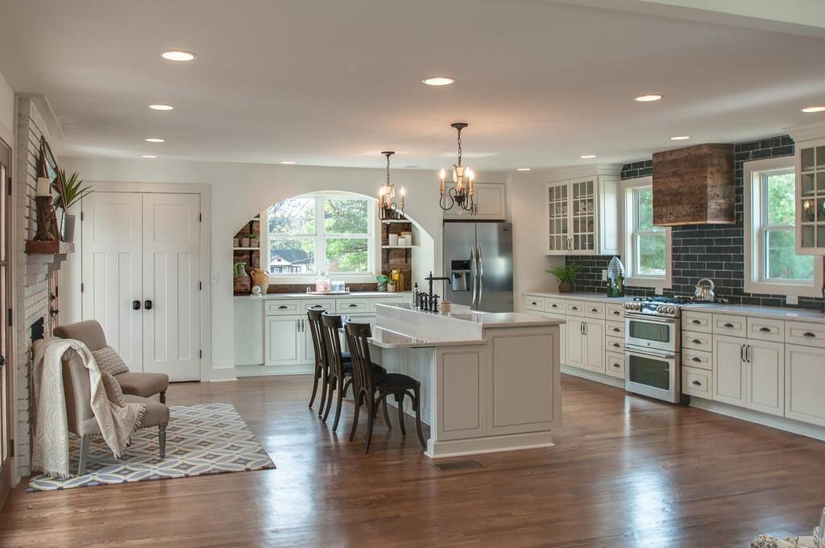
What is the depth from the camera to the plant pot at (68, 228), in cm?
556.2
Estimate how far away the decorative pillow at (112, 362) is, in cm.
593.4
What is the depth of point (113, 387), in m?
4.891
